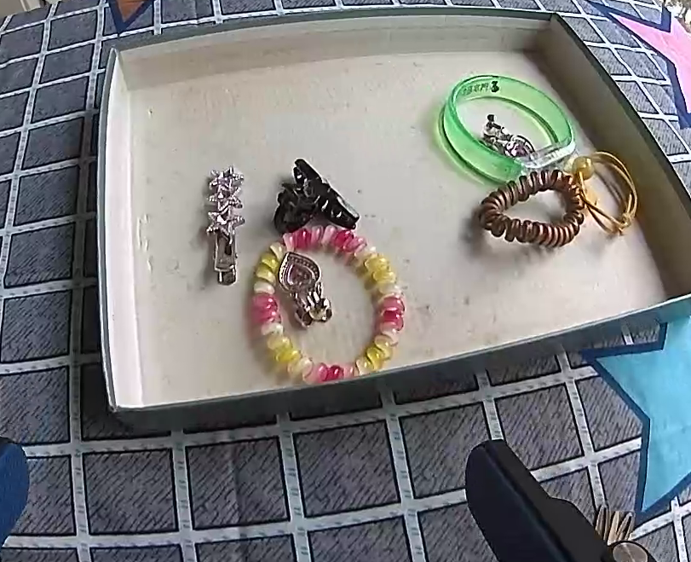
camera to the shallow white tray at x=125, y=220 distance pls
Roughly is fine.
Around 232 mm
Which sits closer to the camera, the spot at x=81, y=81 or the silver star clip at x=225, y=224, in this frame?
The silver star clip at x=225, y=224
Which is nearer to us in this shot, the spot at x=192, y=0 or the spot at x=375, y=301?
The spot at x=375, y=301
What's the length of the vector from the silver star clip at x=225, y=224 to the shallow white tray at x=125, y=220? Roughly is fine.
Around 50 mm
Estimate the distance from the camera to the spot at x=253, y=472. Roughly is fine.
Around 190 mm
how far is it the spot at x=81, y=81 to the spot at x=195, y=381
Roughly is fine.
Around 215 mm
